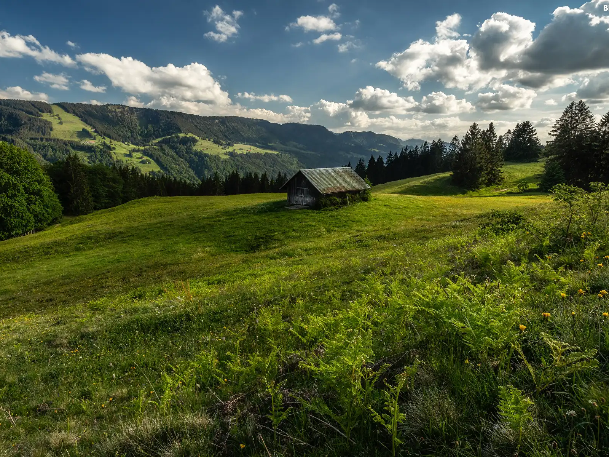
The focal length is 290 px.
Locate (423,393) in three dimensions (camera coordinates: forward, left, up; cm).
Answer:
(282, -111, -155)

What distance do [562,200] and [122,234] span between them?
132 ft

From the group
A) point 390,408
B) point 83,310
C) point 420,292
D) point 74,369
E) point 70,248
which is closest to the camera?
point 390,408

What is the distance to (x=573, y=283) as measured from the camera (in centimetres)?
452

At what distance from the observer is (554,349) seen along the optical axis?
2.69 metres

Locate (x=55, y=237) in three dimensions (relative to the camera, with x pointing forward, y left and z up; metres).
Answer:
(36.54, 32.19, -1.22)

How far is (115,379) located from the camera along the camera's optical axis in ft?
19.7

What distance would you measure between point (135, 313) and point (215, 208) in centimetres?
3851

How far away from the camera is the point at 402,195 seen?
53980mm

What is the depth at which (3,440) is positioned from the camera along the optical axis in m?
3.83

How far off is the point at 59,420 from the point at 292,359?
12.9ft

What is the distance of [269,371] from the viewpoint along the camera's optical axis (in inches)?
165

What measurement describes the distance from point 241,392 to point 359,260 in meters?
10.7

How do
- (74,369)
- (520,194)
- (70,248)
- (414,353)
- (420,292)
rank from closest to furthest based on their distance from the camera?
1. (414,353)
2. (420,292)
3. (74,369)
4. (70,248)
5. (520,194)

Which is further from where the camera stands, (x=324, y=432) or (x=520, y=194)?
(x=520, y=194)

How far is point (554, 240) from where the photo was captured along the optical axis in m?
7.65

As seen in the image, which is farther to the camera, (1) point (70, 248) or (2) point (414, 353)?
(1) point (70, 248)

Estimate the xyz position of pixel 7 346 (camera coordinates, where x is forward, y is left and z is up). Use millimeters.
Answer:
(8543, 9062, -3593)

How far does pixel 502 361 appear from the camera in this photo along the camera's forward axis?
2883mm

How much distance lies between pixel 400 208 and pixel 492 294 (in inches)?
1507

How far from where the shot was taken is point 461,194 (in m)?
68.7

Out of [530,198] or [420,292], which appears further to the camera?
[530,198]

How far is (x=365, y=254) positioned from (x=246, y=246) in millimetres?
13806
